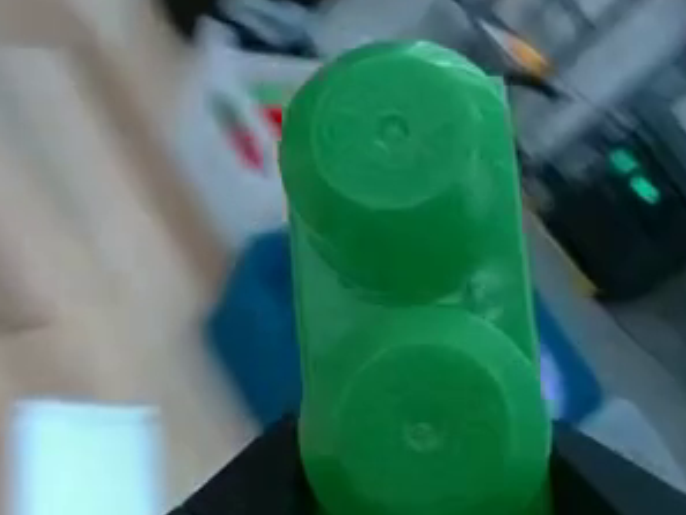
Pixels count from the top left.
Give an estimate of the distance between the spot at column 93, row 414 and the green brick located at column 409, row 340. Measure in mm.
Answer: They're about 286 mm apart.
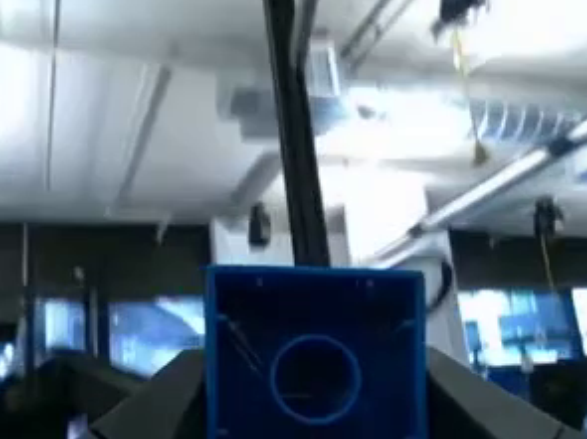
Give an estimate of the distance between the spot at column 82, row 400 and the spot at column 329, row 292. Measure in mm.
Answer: They're about 473 mm apart.
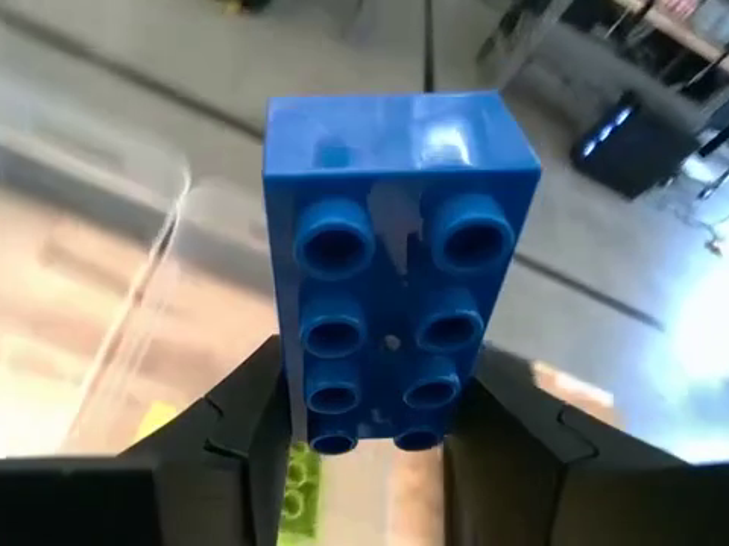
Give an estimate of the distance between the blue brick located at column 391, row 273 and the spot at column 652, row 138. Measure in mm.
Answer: They're about 3516 mm apart.
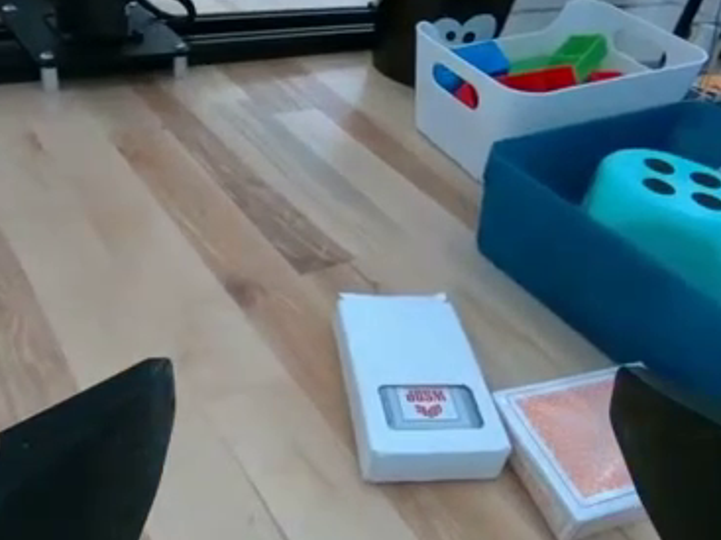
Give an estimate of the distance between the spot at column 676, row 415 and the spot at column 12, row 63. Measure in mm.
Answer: They're about 521 mm apart.
